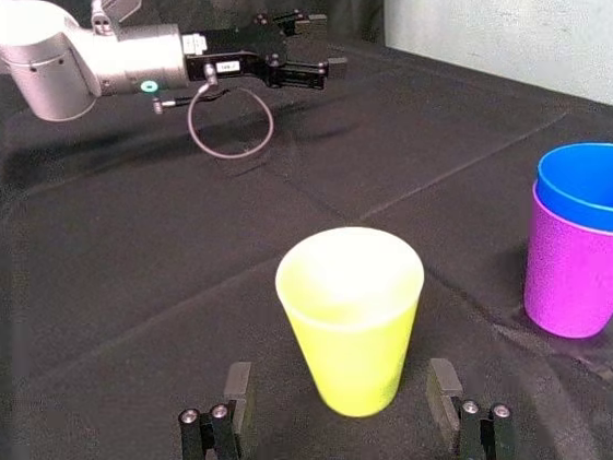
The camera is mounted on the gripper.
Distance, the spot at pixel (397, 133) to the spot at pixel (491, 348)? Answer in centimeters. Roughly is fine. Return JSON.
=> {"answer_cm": 29}
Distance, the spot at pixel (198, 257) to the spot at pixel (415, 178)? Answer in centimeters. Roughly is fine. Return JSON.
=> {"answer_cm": 21}
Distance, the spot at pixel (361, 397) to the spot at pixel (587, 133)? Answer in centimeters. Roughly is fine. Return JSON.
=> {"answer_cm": 38}
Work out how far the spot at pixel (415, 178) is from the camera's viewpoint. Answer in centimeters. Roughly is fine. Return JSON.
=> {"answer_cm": 40}
